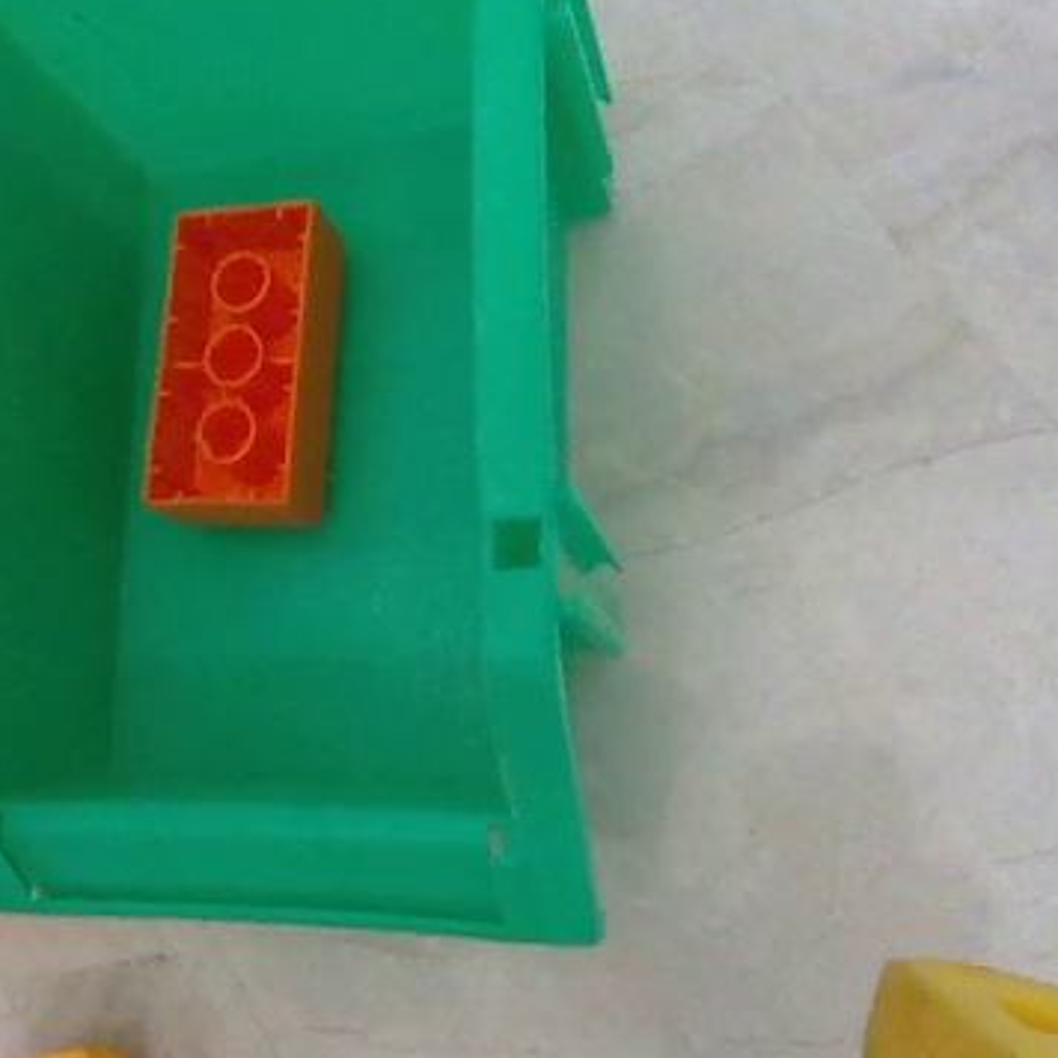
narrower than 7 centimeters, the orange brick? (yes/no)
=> yes
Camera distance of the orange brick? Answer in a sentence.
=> As far as I can tell, the orange brick is 23.8 centimeters from the camera.
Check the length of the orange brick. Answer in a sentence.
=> From one end to the other, the orange brick is roughly 6.6 centimeters.
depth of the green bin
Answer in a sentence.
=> The camera is separated from the green bin by 19.7 centimeters.
